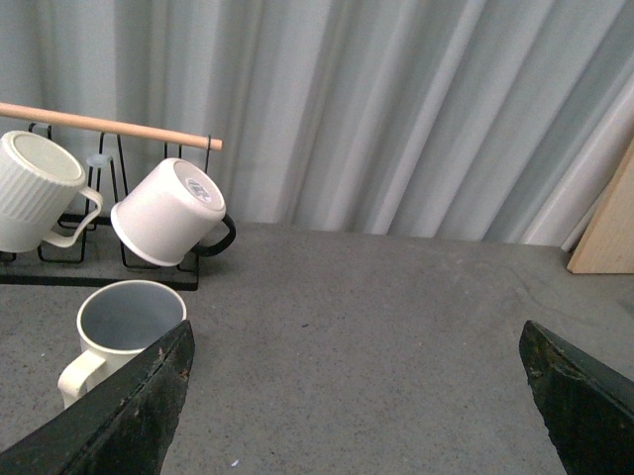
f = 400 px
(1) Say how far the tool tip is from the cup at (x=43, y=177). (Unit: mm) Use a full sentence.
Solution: From the fingertips, the distance to the cup at (x=43, y=177) comes to 374mm.
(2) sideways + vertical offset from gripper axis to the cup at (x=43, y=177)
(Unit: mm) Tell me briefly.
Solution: You'd move 260mm left and 58mm down.
